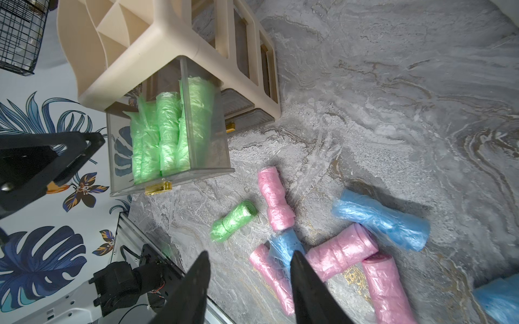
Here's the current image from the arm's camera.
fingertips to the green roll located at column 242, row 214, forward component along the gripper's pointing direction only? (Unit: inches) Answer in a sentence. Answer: The fingertips would draw even with the green roll located at column 242, row 214 after a forward move of 7.9 inches.
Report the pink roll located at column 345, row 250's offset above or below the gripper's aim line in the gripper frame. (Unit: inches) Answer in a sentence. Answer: For the arm to point straight at the pink roll located at column 345, row 250, its up/down shift in the gripper's own frame is 5.0 inches down.
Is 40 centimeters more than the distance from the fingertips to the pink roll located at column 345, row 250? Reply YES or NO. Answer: YES.
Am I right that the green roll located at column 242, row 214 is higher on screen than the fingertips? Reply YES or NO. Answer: YES.
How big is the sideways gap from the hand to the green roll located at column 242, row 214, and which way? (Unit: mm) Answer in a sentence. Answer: Lining my fingers up with the green roll located at column 242, row 214 takes a sideways move of 20 millimeters to the left.
